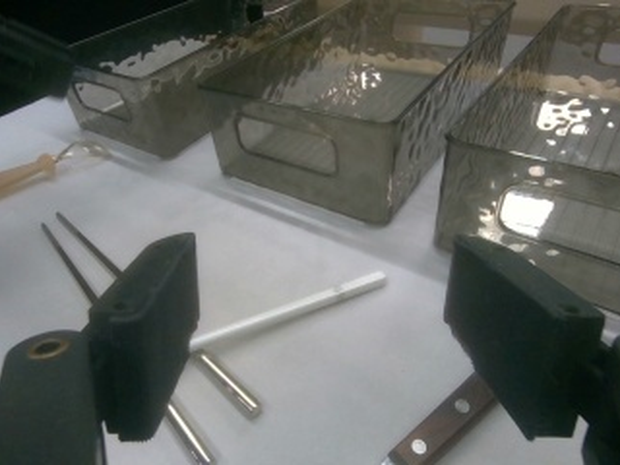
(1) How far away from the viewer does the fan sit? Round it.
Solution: I'd need a view that shows the fan, and this one doesn't.
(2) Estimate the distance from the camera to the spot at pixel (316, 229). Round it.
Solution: 0.29 m
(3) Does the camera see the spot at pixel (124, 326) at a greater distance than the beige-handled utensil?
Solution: no
